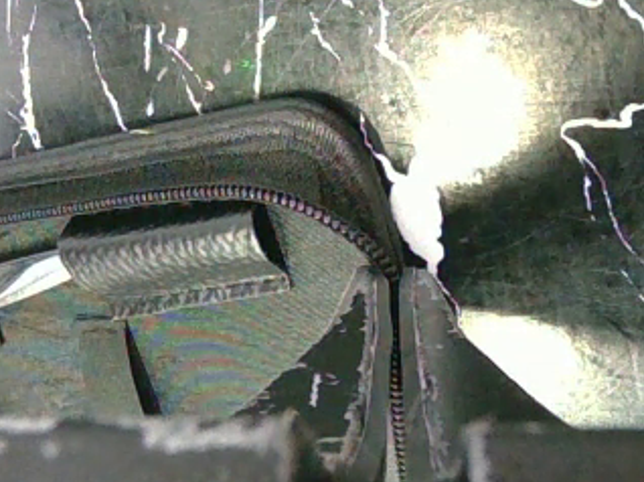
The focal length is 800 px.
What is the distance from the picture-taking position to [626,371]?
0.453ft

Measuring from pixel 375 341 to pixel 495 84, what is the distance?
50 millimetres

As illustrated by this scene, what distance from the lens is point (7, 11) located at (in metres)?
0.182

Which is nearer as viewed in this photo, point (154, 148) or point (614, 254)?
point (614, 254)

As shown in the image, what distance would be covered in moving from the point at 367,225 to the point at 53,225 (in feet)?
0.279

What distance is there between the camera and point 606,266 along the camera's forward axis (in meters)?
0.132

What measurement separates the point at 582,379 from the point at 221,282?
7.5 cm

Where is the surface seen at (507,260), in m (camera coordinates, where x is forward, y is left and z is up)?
(0.141, -0.034, -0.003)

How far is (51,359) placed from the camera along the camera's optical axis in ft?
0.705

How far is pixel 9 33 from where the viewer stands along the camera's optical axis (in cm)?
18.4

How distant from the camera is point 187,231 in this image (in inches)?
6.48

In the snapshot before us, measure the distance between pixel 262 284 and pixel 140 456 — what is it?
131 millimetres

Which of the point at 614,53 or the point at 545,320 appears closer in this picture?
the point at 614,53

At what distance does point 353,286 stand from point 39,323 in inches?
4.23

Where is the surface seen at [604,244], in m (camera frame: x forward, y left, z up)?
(0.130, -0.048, -0.001)

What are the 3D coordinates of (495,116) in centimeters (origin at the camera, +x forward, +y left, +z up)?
(13.2, -2.9, 2.1)

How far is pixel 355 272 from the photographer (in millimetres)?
147

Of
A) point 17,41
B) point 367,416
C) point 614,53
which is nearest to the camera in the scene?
point 367,416

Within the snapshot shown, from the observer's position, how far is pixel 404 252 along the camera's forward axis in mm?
152

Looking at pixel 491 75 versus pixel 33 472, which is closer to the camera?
pixel 33 472

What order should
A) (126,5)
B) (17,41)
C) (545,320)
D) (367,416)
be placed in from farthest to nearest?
(17,41), (126,5), (545,320), (367,416)

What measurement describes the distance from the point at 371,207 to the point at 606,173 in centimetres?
4.3

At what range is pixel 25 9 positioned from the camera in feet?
0.587
